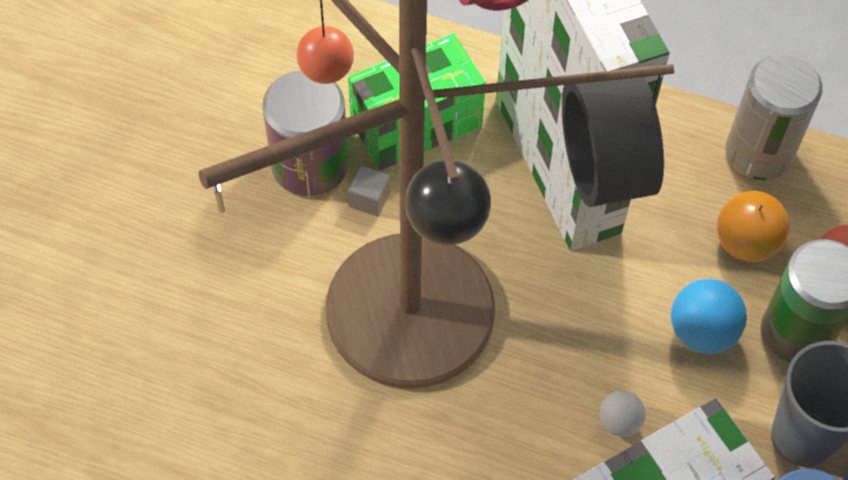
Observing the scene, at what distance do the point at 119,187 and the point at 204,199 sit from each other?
8.3 centimetres

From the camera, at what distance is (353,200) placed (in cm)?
139.4

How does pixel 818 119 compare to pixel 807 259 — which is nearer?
pixel 807 259

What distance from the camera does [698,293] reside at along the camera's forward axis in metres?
1.30

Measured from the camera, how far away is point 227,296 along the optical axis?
1362mm

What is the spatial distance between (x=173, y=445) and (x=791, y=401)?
1.719 ft

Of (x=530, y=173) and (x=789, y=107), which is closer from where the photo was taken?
(x=789, y=107)

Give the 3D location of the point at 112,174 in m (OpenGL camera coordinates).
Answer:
(-0.298, 0.063, -1.423)

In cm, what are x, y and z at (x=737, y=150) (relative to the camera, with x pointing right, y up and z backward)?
(29.6, 8.5, -140.7)

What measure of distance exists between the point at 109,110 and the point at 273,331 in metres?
0.29

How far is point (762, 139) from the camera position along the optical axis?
136.6 centimetres

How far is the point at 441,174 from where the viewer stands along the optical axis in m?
0.96

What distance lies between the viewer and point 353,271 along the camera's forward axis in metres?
1.36

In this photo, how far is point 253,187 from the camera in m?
1.42

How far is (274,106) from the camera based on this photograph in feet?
4.37

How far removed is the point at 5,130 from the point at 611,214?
0.59m

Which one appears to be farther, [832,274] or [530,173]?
[530,173]
